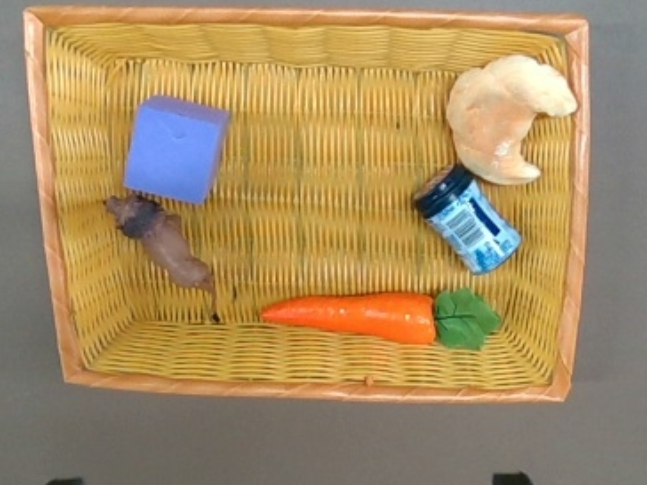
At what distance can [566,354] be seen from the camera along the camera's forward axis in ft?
1.692

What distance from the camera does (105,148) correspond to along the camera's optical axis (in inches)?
21.61

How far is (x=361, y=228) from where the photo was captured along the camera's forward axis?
1.833ft

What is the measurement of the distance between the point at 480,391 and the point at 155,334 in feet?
0.872

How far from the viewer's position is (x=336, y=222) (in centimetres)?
55.8

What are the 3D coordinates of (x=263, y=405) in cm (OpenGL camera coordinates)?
(-5.1, -14.1, -59.8)

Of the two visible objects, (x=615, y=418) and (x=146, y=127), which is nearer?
(x=146, y=127)

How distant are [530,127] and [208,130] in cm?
24.1

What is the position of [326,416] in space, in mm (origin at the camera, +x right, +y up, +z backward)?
(3, -151, -597)

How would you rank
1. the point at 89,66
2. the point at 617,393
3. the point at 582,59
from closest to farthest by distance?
the point at 582,59 → the point at 89,66 → the point at 617,393

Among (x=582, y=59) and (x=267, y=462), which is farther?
(x=267, y=462)

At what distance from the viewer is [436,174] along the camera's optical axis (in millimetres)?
542

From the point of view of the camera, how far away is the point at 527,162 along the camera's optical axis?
51.6 cm

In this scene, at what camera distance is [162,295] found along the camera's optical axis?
0.579m

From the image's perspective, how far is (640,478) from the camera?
59.4cm

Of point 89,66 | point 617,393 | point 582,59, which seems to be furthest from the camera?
point 617,393

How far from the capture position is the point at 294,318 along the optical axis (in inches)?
22.19

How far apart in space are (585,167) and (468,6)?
0.153 meters

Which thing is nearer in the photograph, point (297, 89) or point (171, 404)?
point (297, 89)

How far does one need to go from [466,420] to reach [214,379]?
0.722ft

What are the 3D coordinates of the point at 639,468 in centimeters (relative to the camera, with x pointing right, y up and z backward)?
(27.5, -19.7, -59.2)

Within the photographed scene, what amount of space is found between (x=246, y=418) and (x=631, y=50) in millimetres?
436

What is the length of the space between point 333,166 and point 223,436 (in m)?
0.256
